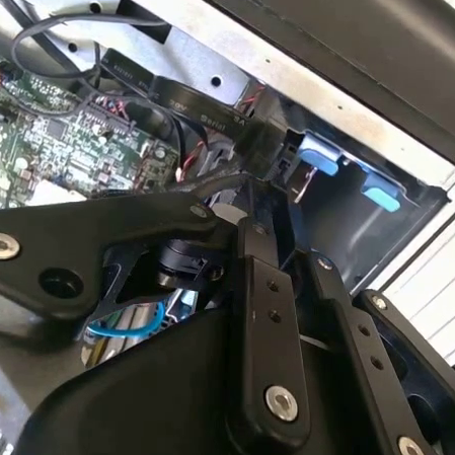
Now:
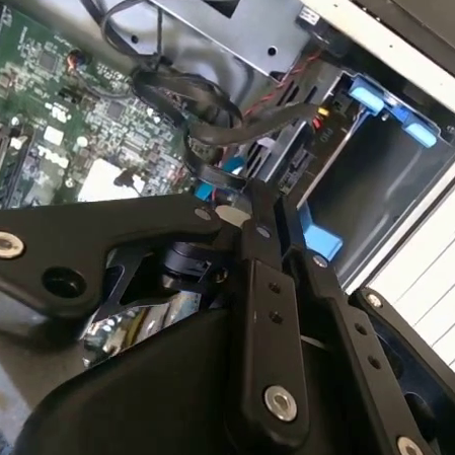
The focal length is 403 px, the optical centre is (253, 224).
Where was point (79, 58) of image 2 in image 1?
[6, 74]
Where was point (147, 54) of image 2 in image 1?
[86, 68]
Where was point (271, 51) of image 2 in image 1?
[215, 80]
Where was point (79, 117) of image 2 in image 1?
[16, 135]
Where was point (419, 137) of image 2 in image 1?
[379, 201]
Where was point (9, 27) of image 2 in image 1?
out of view
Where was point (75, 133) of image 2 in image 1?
[14, 153]
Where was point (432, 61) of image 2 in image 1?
[391, 124]
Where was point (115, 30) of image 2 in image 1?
[49, 39]
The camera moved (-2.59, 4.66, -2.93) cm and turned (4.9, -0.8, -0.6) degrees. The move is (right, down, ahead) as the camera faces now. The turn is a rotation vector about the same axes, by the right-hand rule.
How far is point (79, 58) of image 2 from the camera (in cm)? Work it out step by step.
Match in image 1: (6, 74)
Lens distortion: small
With the camera's turn undone = (6, 74) rotated by (-4.9, 0.8, 0.6) degrees = (22, 111)
Disparity in x = 22 - 79 = -57 px
Pixels from centre = 22 - 253 = -231 px
Depth = (focal length * move right - pixels from centre * move ahead) / disparity = (403 * (-2.59) - (-231) * (-2.93)) / (-57) = (-1043.77 - 676.83) / (-57) = -1720.6 / (-57) = 30.2 cm
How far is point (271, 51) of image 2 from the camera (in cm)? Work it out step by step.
Match in image 1: (215, 80)
Lens distortion: small
With the camera's turn undone = (215, 80) rotated by (-4.9, 0.8, 0.6) degrees = (223, 118)
Disparity in y = 118 - 51 = 67 px
Pixels from centre = 118 - 224 = -106 px
Depth = (focal length * move down - pixels from centre * move ahead) / disparity = (403 * 4.66 - (-106) * (-2.93)) / 67 = (1877.98 - 310.58) / 67 = 1567.4 / 67 = 23.4 cm
